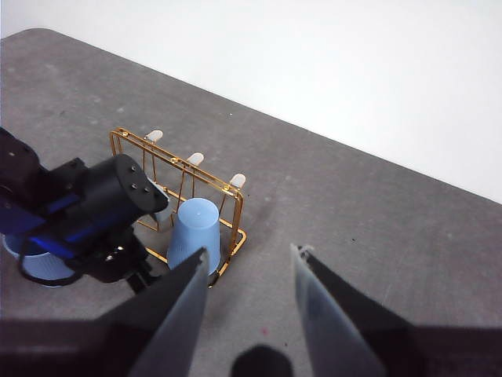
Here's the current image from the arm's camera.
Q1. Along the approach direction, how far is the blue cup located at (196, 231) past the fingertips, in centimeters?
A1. 29.8

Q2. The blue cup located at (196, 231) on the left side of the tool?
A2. yes

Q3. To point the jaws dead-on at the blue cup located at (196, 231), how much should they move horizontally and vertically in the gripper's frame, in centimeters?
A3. left 7.9, down 15.0

